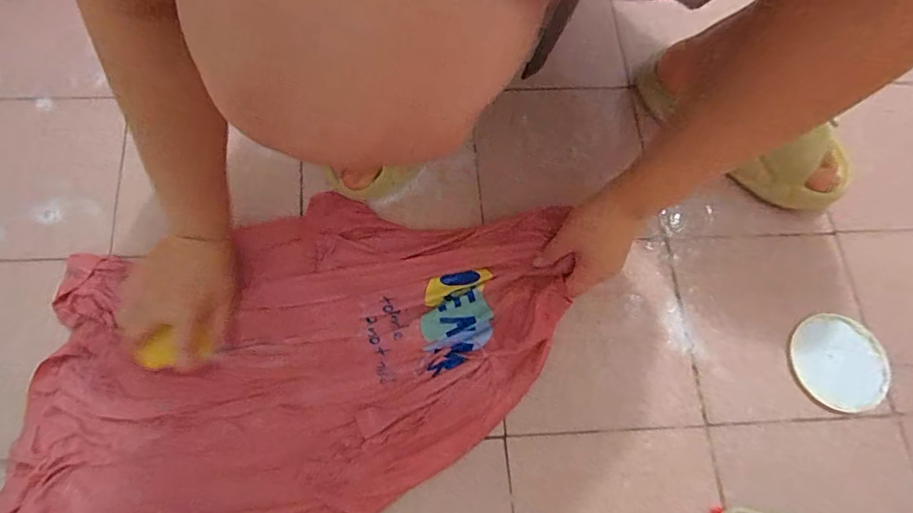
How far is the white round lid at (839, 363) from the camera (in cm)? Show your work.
Edge pixels: (789, 363), (890, 363)
True size ≈ 10.6 cm
Apparent size = 890 - 789 = 101 px
Focal length ≈ 460 px
Depth = focal length × true size / apparent size = 460 × 10.6 / 101 = 48.3 cm
